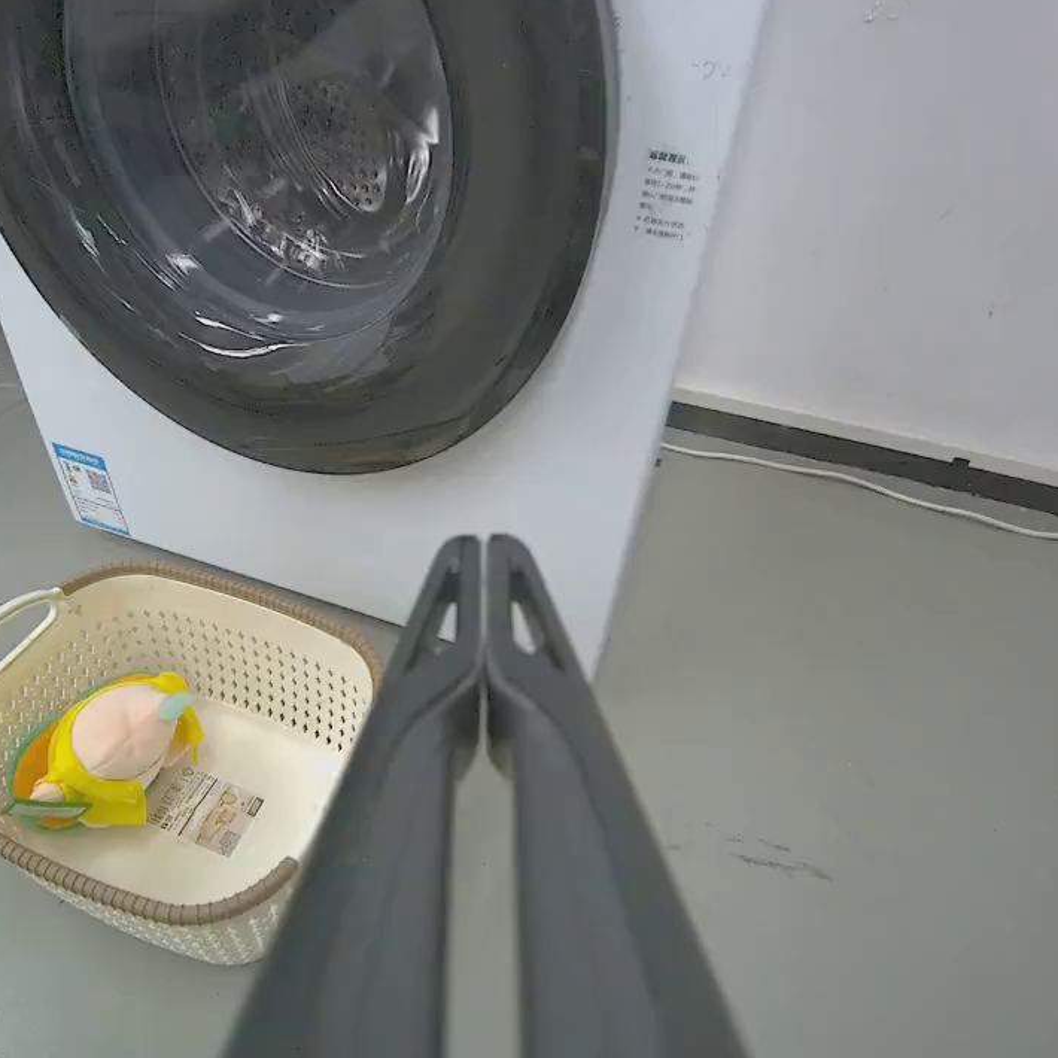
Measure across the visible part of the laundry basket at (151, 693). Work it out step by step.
Real size ≈ 26.2 cm
Edge pixels: (64, 900), (204, 570)
Apparent size = √((204 - 64)² + (900 - 570)²) = 358 px
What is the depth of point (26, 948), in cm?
52.5
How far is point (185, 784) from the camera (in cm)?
61.9
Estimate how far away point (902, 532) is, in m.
0.953
